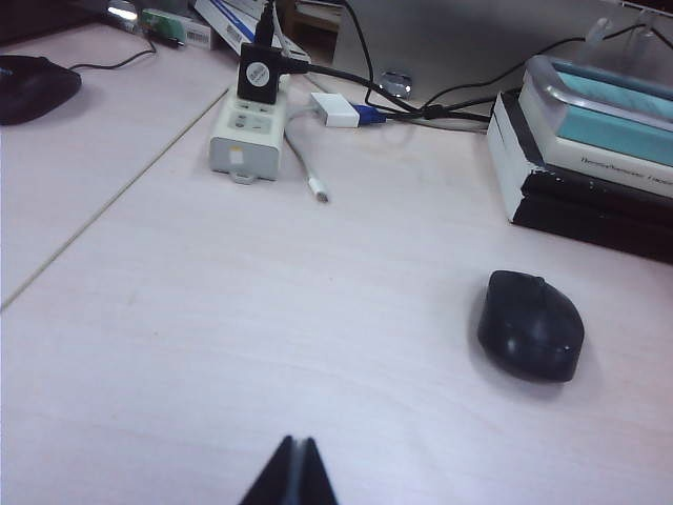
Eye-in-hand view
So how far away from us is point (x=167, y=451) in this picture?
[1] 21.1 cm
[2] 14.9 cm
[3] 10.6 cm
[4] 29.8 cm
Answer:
[1] 21.1 cm
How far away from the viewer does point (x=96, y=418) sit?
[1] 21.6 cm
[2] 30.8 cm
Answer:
[1] 21.6 cm
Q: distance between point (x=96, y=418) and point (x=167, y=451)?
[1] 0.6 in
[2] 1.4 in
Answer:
[2] 1.4 in
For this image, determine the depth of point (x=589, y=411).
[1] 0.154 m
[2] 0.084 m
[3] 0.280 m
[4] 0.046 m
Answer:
[3] 0.280 m
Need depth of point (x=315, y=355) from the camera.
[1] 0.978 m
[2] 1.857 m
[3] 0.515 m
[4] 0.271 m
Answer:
[4] 0.271 m
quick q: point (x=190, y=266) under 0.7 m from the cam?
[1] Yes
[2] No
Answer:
[1] Yes
